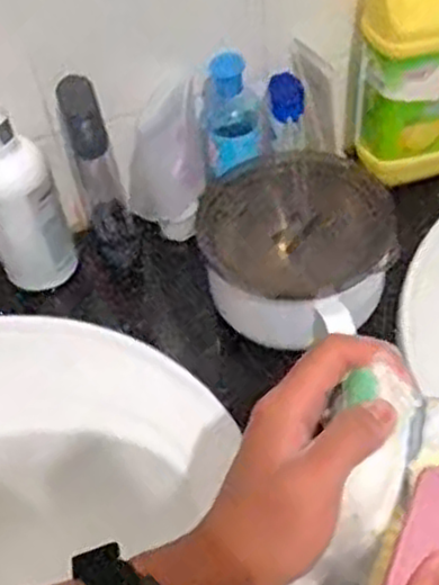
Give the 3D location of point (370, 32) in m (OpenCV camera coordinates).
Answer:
(0.126, -0.212, 0.713)

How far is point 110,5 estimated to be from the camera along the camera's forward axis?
71.9 cm

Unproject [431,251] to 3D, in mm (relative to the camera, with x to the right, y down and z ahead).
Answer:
(190, -35, 741)

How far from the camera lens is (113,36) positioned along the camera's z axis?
73.7 cm

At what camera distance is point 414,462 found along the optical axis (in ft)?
1.159

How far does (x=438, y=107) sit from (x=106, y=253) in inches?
12.97

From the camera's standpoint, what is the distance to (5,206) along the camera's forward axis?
704mm

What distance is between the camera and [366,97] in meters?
0.744

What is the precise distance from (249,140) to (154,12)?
0.426ft

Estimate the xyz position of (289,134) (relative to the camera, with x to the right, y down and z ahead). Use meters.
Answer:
(0.061, -0.134, 0.735)

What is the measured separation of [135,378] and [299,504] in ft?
1.147

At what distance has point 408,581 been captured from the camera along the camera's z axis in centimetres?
32.8

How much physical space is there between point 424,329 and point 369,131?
188mm

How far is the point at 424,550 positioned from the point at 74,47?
1.802 ft

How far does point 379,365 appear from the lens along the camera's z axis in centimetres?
37.8

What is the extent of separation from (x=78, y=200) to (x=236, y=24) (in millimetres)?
210

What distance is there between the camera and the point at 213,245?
0.675m

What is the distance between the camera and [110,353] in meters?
0.689
